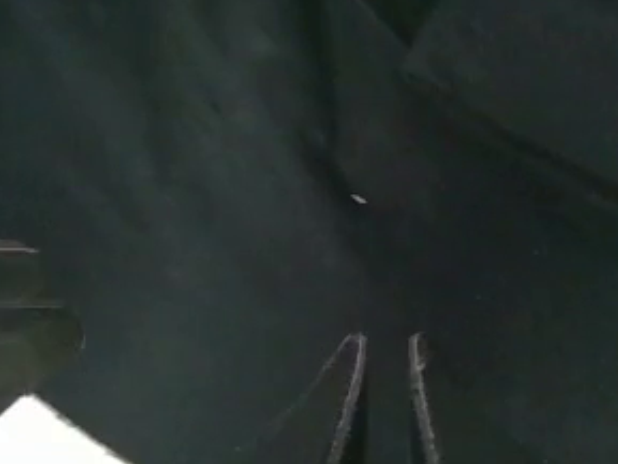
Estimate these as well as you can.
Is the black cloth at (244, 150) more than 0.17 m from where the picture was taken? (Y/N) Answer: Y.
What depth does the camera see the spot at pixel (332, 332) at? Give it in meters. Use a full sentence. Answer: The distance from the camera to the spot at pixel (332, 332) comes out to 0.217 m.
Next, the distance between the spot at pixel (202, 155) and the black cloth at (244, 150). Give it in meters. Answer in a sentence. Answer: The actual distance between the spot at pixel (202, 155) and the black cloth at (244, 150) is close to 0.012 m.
